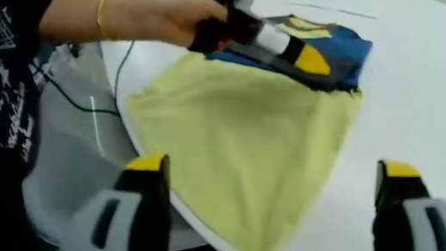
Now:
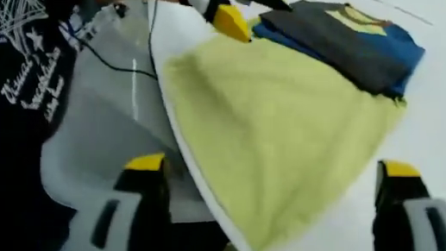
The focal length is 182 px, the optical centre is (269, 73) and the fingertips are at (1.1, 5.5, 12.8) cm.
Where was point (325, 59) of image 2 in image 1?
[276, 69]
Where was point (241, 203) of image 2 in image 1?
[228, 219]
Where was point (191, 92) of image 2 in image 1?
[157, 120]
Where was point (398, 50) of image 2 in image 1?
[345, 48]
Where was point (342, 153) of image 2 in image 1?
[310, 152]
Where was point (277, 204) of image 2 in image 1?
[263, 213]
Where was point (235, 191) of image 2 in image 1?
[218, 210]
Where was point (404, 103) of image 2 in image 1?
[359, 94]
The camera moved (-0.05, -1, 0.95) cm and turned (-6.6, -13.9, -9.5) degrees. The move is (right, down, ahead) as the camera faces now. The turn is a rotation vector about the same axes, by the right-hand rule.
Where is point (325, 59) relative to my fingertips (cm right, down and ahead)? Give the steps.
Same point in image 1: (276, 69)
Lens distortion: small
With the camera's turn undone = (276, 69) rotated by (6.6, 13.9, 9.5) degrees = (324, 52)
Shift in y = 52 − 59 = -7 px, too small to triangulate
Depth by eye ≈ 26.5 cm
Right of the camera ≈ 8.5 cm
Down from the camera ≈ -2.1 cm
Offset = (right, down, depth) − fingertips = (8.5, -2.1, 26.5) − (1.1, 5.5, 12.8) = (7.4, -7.6, 13.7) cm
Would closing now pinch that exact spot? no
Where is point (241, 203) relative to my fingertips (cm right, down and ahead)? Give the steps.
Same point in image 1: (228, 219)
Lens distortion: too large to triangulate
Depth by eye ≈ 14.8 cm
Right of the camera ≈ -2.7 cm
Down from the camera ≈ 13.0 cm
Offset = (right, down, depth) − fingertips = (-2.7, 13.0, 14.8) − (1.1, 5.5, 12.8) = (-3.8, 7.5, 2.0) cm
Would closing now pinch that exact spot? no
